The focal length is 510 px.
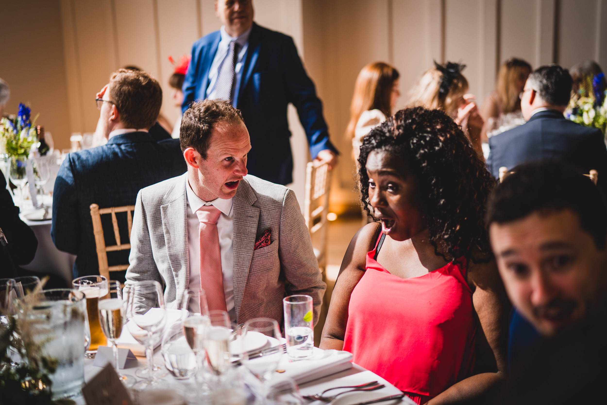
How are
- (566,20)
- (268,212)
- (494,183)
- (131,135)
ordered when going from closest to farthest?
(494,183) → (268,212) → (131,135) → (566,20)

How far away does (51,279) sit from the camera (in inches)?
106

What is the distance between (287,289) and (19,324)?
1.11 m

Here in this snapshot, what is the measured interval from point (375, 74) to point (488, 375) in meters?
3.33

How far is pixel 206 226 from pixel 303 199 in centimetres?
446

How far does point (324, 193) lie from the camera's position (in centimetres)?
354

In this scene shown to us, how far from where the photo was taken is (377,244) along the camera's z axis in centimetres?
163

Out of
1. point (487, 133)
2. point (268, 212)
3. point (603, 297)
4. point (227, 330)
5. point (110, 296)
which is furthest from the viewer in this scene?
point (487, 133)

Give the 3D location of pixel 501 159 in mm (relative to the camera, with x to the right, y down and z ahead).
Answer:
(1281, -279, 3330)

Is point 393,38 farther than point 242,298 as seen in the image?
Yes

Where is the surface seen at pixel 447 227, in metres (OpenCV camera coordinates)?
(0.40, 0.07, 1.44)

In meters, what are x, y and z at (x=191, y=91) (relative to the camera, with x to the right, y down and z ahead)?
(-0.83, -0.81, 3.78)

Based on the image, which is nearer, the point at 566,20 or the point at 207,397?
the point at 207,397

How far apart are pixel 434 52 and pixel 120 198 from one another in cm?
458

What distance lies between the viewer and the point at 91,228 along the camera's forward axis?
7.86ft

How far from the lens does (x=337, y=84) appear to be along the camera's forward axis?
6445 millimetres

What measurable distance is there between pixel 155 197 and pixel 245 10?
2012mm

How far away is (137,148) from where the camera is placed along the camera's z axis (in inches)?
95.0

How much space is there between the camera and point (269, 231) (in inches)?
73.4

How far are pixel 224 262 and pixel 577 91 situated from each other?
4163 mm

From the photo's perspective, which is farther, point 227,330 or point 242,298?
point 242,298

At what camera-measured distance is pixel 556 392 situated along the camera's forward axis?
0.73 metres

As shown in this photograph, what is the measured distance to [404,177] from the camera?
1450 millimetres
